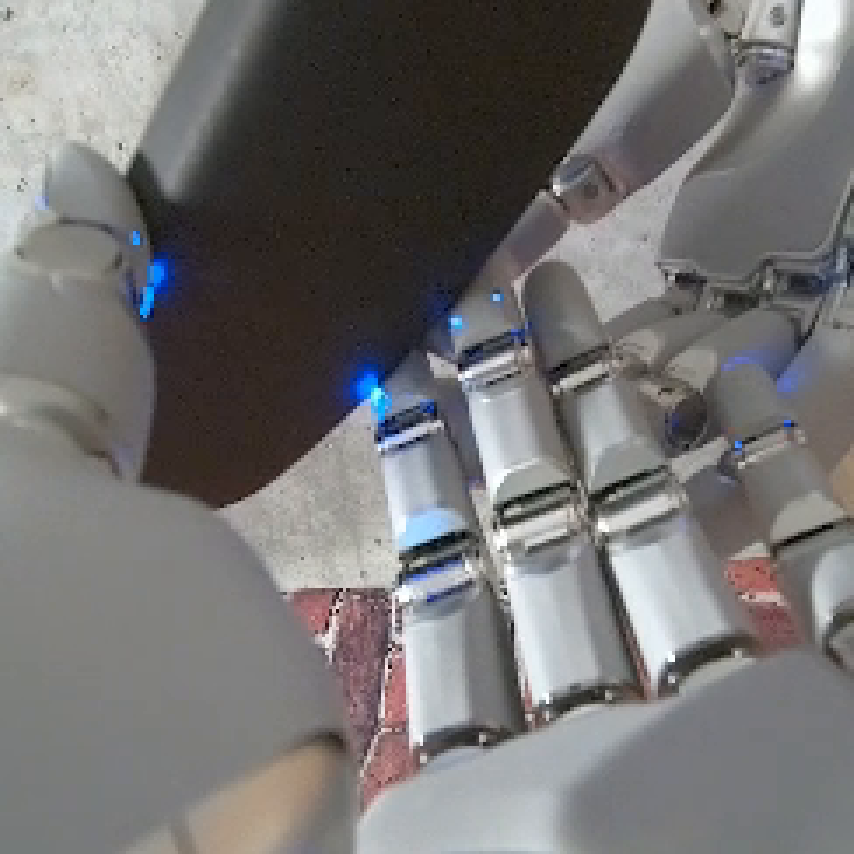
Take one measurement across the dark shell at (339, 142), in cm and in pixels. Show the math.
Physical size ≈ 5.2 cm
Opposite edges: (179, 63), (508, 227)
Size in pixels = √((508 - 179)² + (227 - 63)²) = 368 px
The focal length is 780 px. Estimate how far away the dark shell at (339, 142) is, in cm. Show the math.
Distance = focal length × physical size / size in pixels = 780 × 5.2 / 368 = 11.0 cm
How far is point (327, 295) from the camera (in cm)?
12.4
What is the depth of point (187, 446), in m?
0.132
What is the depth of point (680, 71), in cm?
20.6
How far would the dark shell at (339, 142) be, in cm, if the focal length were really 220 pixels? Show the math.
Distance = focal length × physical size / size in pixels = 220 × 5.2 / 368 = 3.1 cm
